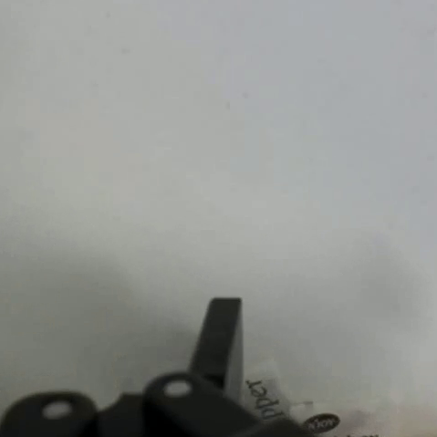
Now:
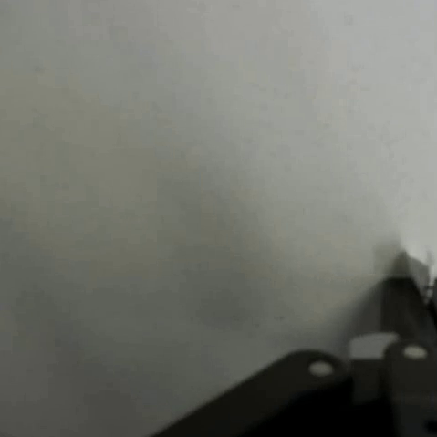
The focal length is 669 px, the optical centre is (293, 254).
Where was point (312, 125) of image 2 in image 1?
[123, 325]
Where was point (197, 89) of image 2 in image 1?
[33, 332]
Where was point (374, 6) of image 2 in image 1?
[125, 238]
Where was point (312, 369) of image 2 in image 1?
on the gripper
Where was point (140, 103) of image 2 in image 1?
out of view
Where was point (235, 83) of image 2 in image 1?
[57, 319]
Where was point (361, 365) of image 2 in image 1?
on the gripper
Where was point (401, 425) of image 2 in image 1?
on the gripper
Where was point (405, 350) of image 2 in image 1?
on the gripper
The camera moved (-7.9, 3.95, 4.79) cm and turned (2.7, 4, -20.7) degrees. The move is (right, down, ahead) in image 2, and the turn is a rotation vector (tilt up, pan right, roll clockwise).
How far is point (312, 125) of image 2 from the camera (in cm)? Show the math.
Same point in image 1: (123, 325)
Lens distortion: small
Corrected for the turn = (123, 325) rotated by (-2.7, -4, 20.7) degrees = (52, 283)
Shift in x = 52 - 312 = -260 px
Pixels from centre = 52 - 293 = -241 px
Depth = (focal length * move right - pixels from centre * move ahead) / shift = (669 * (-7.9) - (-241) * 4.79) / (-260) = (-5285.1 - (-1154.39)) / (-260) = -4130.71 / (-260) = 15.9 cm
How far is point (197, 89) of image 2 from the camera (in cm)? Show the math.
Same point in image 1: (33, 332)
Lens distortion: small
Corrected for the turn = (33, 332) rotated by (-2.7, -4, 20.7) degrees = (-39, 257)
Shift in x = -39 - 197 = -236 px
Pixels from centre = -39 - 293 = -332 px
Depth = (focal length * move right - pixels from centre * move ahead) / shift = (669 * (-7.9) - (-332) * 4.79) / (-236) = (-5285.1 - (-1590.28)) / (-236) = -3694.82 / (-236) = 15.7 cm
